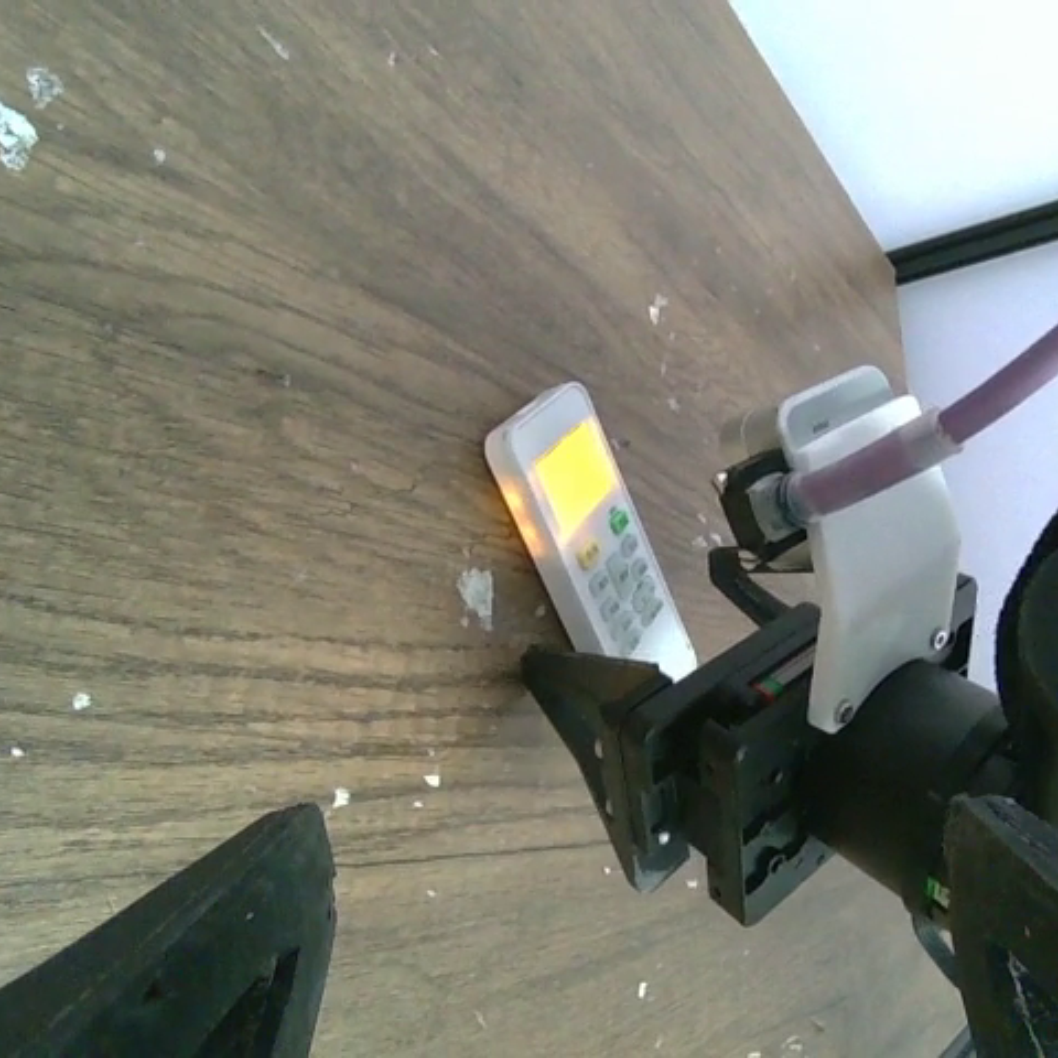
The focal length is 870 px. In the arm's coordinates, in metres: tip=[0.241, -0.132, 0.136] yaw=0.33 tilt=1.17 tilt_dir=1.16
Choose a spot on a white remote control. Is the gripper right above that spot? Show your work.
White remote control: at (547, 457)
Spot straight below the gripper: (51, 836)
Error right in the image ≈ 0.127 m
Error up in the image ≈ 0.117 m
Image right, in the arm's axes = (cos(yaw), sin(yaw)) = (cos(0.33), sin(0.33)) = (0.946, 0.324)
Image up, in the arm's axes = (-sin(yaw), cos(yaw)) = (-0.324, 0.946)
Move = error right · image right + error up · image up = 0.127 · (0.946, 0.324) + 0.117 · (-0.324, 0.946) = (0.082, 0.152) m
Target = tip + move = (0.241, -0.132) + (0.082, 0.152) = (0.323, 0.020) m
Distance to move = √(0.082² + 0.152²) = 0.173 m
Lined up (within 0.02 m)? 0.173 ≥ 0.02, so no
